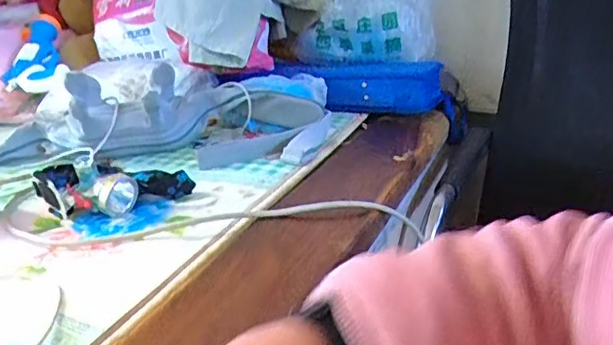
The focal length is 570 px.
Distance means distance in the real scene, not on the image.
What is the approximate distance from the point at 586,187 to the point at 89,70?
0.956 meters

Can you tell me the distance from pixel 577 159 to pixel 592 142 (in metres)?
0.044

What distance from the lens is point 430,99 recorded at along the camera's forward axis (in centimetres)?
97.8

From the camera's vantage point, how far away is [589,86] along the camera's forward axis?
0.843 metres

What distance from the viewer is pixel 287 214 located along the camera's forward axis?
61.7 centimetres

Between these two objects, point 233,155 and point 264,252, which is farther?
point 233,155

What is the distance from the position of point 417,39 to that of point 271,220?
2.006 ft

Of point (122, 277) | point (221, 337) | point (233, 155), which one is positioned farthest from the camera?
point (233, 155)

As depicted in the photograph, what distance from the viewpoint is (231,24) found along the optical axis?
1020 millimetres

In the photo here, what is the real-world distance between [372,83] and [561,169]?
39.4cm

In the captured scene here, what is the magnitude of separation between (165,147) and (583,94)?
2.057 ft

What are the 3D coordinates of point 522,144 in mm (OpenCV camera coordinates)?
(373, -48, 973)

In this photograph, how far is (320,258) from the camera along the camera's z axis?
544 millimetres

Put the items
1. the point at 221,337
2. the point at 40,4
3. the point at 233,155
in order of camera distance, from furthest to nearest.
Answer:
the point at 40,4, the point at 233,155, the point at 221,337

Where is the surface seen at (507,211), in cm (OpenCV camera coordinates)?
(40.0, 7.7, 112.5)

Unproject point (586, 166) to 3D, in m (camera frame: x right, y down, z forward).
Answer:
(0.529, -0.011, 1.067)

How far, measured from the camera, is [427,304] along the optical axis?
0.294m

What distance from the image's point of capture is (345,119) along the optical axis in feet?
3.100

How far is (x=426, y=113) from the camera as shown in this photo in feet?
3.189

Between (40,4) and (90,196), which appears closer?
(90,196)

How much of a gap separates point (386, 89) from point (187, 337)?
24.94 inches

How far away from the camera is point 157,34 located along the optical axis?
1.043 metres

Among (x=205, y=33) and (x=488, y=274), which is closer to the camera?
(x=488, y=274)
